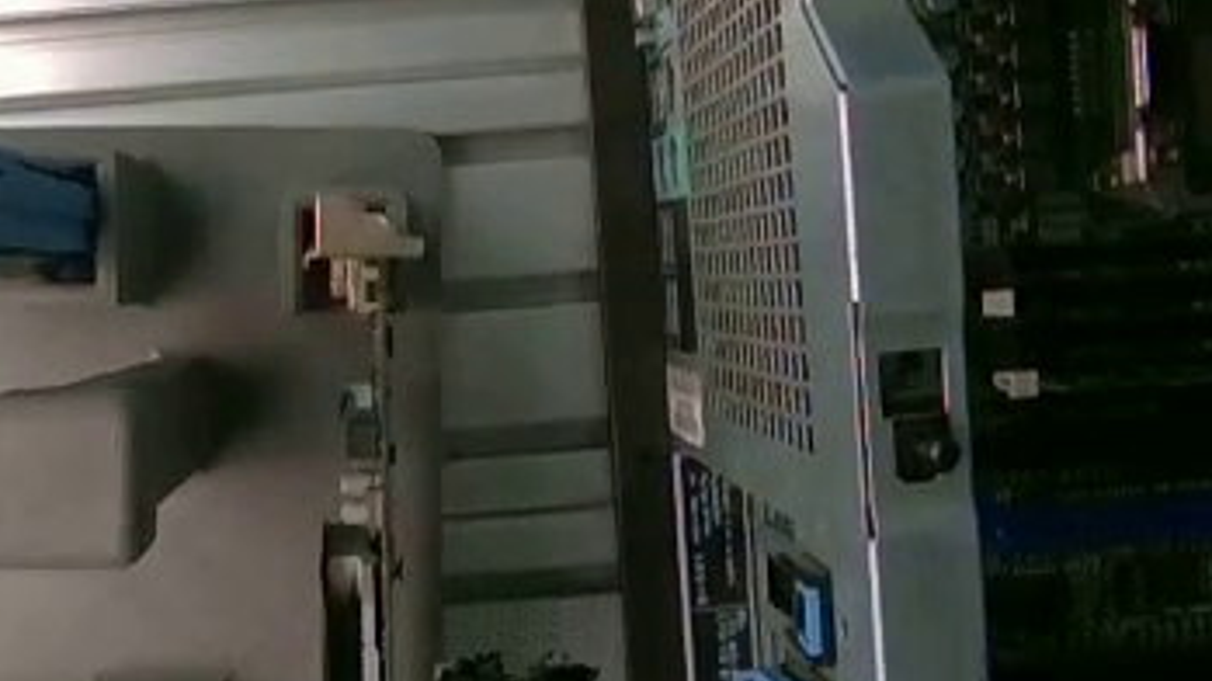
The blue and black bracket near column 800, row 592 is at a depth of 230 millimetres.
